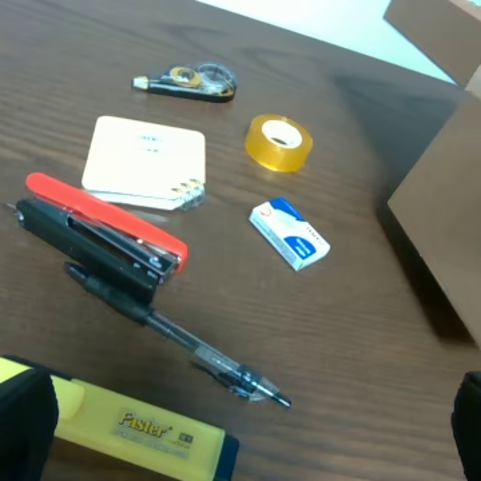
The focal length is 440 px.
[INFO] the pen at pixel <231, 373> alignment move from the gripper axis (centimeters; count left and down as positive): [1.0, 9.0]
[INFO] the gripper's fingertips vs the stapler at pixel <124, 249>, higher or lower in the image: lower
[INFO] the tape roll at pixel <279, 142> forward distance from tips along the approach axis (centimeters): 28.8
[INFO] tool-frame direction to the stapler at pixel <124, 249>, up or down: down
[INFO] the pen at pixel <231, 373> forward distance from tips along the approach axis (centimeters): 10.3
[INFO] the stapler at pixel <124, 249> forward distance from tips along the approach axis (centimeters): 14.5
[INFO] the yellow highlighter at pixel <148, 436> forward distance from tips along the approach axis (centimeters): 6.3
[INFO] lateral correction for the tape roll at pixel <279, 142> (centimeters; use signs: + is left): -2.3
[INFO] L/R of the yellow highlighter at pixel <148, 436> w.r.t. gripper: left
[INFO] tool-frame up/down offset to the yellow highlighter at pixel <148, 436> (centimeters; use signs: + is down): 8.9
